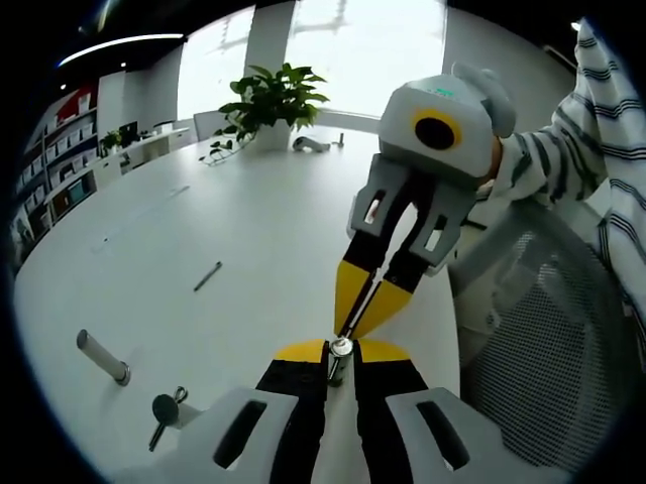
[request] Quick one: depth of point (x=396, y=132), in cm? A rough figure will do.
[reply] Depth: 11 cm.
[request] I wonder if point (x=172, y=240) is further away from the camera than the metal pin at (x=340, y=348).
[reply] yep
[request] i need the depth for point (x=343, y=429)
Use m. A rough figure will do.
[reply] Close to 0.11 m.
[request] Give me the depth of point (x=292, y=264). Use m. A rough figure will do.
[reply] I'd say 0.25 m.
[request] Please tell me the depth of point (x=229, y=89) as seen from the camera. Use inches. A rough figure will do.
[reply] Estimated at 87 in.
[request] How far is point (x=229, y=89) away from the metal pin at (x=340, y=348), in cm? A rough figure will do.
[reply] The distance is about 354 cm.
